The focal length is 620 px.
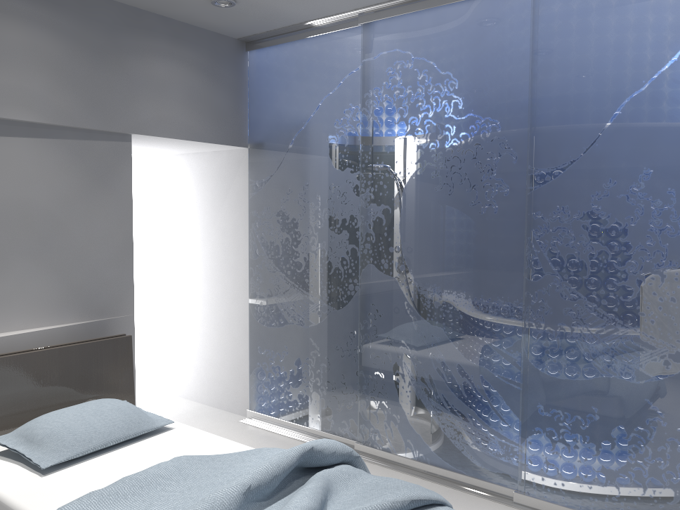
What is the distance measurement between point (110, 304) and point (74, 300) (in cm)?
23

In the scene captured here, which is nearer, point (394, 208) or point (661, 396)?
point (661, 396)

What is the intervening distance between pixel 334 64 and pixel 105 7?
4.53ft

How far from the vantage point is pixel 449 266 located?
11.5 ft

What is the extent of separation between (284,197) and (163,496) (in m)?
2.35

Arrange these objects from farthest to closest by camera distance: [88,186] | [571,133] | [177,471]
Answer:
[88,186]
[571,133]
[177,471]

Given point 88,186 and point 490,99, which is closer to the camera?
point 490,99

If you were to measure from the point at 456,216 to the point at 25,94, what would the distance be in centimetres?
236

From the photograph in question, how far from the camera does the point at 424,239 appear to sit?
11.8ft

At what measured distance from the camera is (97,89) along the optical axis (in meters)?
3.54

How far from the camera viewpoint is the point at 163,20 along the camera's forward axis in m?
3.87

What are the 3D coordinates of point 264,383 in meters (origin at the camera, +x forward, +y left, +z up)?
(4.49, 0.55, -0.93)

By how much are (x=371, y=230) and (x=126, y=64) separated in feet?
5.77

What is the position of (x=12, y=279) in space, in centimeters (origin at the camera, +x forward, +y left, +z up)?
(325, 172, -13)

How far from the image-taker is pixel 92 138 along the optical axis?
3.56m

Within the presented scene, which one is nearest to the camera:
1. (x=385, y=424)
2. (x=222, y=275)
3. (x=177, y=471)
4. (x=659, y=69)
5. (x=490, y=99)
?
(x=177, y=471)

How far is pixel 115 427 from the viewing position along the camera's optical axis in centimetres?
293

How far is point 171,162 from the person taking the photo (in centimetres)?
508

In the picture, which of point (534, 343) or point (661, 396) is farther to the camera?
point (534, 343)

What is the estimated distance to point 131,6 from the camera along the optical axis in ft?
12.1

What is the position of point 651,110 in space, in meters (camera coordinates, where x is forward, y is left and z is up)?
(2.80, -1.39, 0.65)

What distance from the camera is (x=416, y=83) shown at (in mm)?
3566

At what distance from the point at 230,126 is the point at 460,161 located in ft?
5.76
